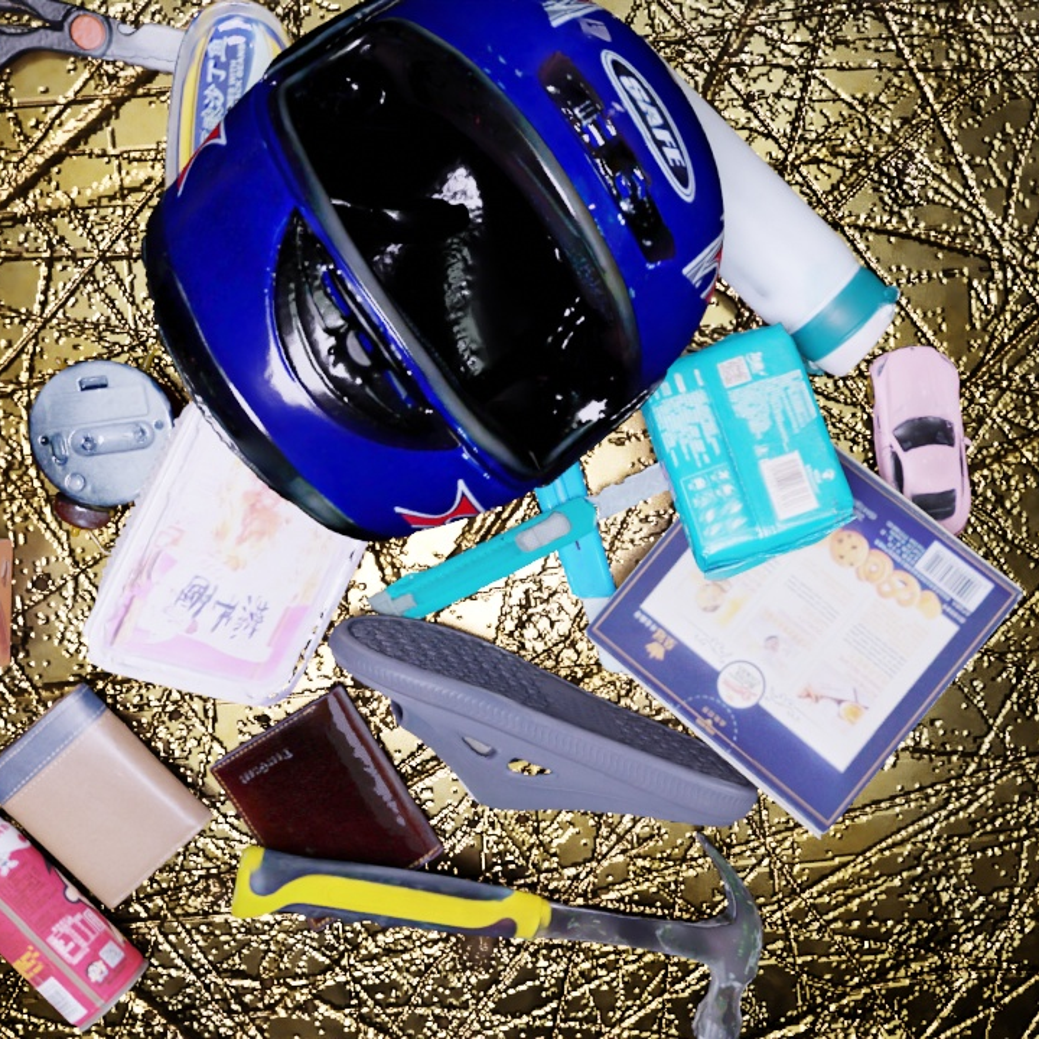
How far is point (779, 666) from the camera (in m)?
0.752
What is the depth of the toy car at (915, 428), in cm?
80.8
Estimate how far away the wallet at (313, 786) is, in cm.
81.0
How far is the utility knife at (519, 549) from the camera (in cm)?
79.3
